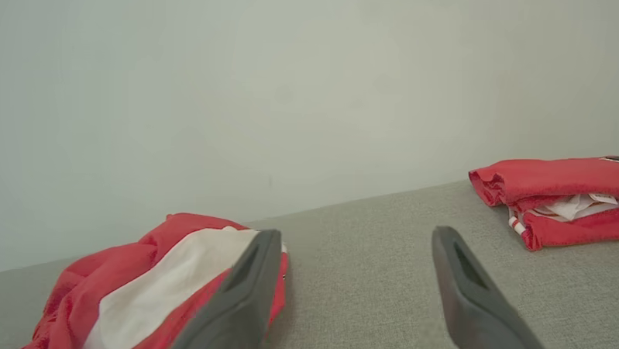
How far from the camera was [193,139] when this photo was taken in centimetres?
66.6

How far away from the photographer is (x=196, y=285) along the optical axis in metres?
0.259

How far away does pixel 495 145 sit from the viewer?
61.4 centimetres

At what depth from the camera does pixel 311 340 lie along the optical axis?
0.265 meters

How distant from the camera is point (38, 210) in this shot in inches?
28.96

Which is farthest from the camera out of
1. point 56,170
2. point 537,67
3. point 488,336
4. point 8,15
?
point 56,170

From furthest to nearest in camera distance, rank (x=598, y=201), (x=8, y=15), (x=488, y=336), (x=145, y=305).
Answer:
(x=8, y=15) > (x=598, y=201) > (x=145, y=305) > (x=488, y=336)

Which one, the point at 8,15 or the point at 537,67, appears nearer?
the point at 537,67

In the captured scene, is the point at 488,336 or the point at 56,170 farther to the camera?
the point at 56,170

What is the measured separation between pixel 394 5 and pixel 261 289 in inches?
22.66

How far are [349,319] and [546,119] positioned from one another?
0.525 meters

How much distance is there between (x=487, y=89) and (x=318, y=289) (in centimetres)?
45.5

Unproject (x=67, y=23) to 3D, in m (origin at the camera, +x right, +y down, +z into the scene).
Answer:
(-0.347, -0.216, 0.633)

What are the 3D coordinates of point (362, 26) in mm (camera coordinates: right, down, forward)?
(80, -217, 588)

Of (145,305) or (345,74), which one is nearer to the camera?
(145,305)

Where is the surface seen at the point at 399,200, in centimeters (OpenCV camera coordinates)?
(11.1, 3.1, 46.0)

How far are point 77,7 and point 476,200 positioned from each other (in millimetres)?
621

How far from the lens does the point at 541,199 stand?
311 mm

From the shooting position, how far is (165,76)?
63.9 cm

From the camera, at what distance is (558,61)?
1.859 feet

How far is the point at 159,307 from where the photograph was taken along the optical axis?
0.246 meters

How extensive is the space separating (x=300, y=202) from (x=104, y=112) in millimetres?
337

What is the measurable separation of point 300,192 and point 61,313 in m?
0.454
